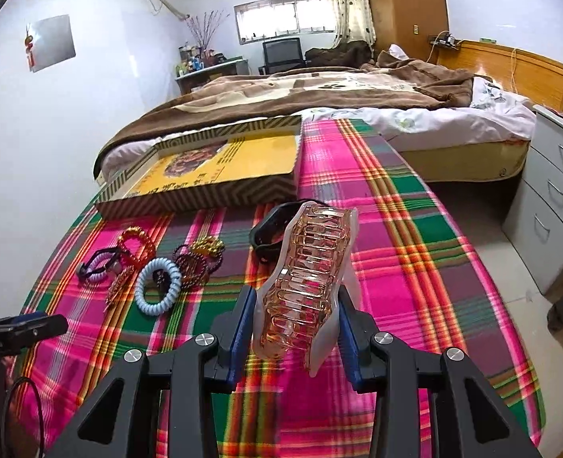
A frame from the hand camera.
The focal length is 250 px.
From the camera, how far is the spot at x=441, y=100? 75 centimeters
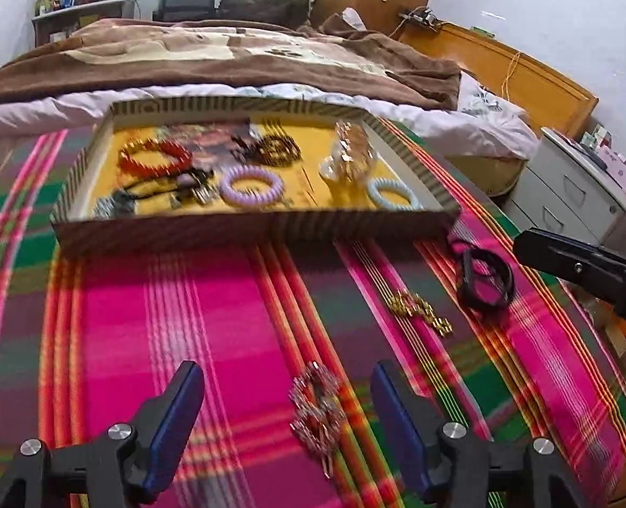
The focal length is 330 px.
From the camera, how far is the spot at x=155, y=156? 28 centimeters
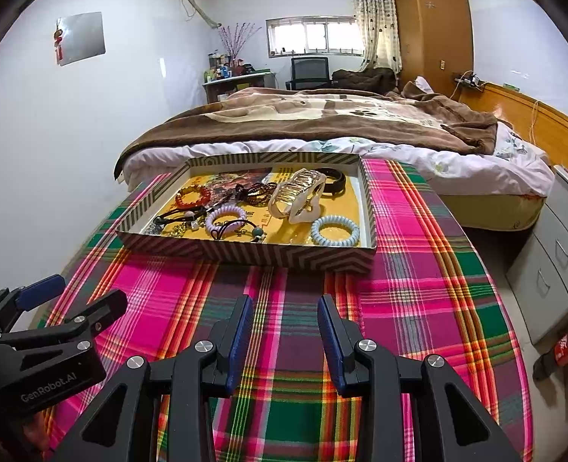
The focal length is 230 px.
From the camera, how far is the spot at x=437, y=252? 23 centimeters
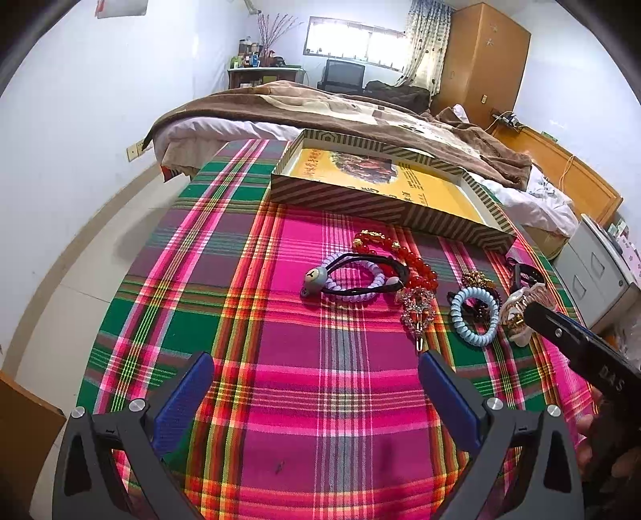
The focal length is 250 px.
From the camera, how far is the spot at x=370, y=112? 107 centimeters
